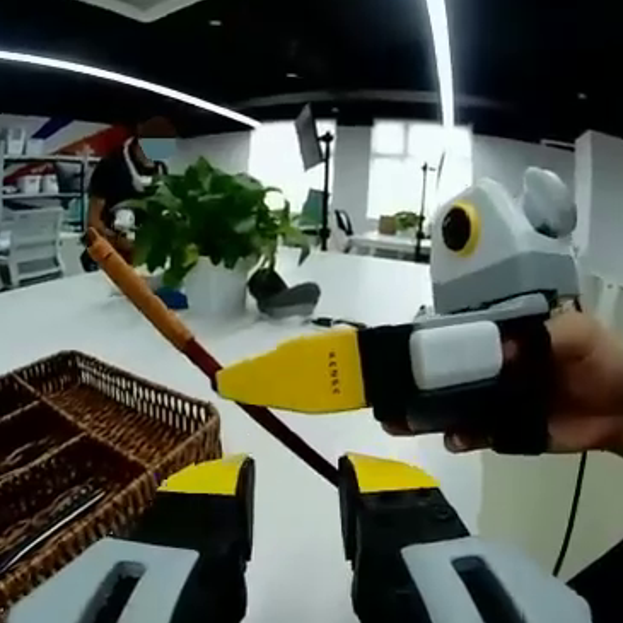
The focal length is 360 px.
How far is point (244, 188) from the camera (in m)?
0.613
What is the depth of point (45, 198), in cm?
345.4
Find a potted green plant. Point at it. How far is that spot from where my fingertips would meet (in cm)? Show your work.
Where the fingertips would meet: at (273, 444), depth: about 12.4 cm
Potted green plant: at (209, 226), depth: about 63.5 cm
Forward = object depth - fingertip depth = 63.5 - 12.4 = 51.1 cm
Right of the fingertips: about -12.7 cm
Down from the fingertips: about -19.3 cm
Distance = sqrt(forward^2 + right^2 + down^2) = sqrt(51.1^2 + (-12.7)^2 + (-19.3)^2) = 56.1 cm
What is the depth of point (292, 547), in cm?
22.4
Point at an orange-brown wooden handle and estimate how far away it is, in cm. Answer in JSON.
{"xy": [130, 282], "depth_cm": 12.5}
